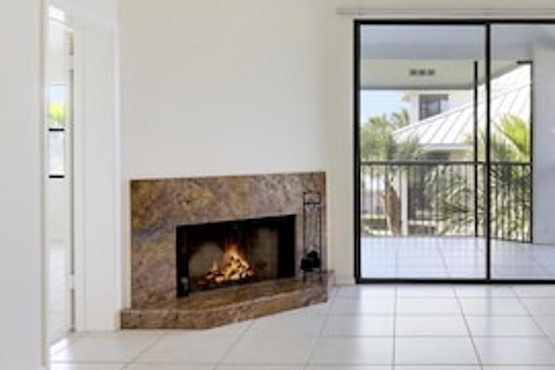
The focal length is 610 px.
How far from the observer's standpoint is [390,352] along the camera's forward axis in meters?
3.82

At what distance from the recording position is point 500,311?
180 inches

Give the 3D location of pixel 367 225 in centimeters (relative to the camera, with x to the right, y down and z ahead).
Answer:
(92, 41, 610)

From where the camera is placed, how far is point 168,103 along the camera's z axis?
15.1ft

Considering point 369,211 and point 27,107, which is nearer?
point 27,107

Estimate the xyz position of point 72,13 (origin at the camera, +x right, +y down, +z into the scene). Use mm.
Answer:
(-1181, -1038, 3925)

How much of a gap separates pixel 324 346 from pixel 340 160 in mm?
1960

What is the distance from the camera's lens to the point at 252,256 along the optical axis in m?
5.37

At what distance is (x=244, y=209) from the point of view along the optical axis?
4.91 meters

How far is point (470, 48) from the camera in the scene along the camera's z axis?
6.10m

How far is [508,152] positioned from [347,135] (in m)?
2.41

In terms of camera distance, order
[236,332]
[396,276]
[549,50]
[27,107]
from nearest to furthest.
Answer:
[27,107]
[236,332]
[396,276]
[549,50]

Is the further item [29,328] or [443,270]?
[443,270]

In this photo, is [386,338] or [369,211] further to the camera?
[369,211]

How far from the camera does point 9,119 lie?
11.2ft

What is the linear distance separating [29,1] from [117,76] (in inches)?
37.3

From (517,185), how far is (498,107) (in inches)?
39.5

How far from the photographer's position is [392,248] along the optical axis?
6.61 meters

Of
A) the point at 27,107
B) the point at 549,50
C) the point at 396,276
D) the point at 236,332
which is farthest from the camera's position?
the point at 549,50

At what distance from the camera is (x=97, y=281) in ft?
15.1

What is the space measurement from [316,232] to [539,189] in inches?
123

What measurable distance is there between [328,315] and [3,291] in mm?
2215

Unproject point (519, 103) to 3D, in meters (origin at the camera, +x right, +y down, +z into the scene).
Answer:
(2.84, -0.96, 6.77)
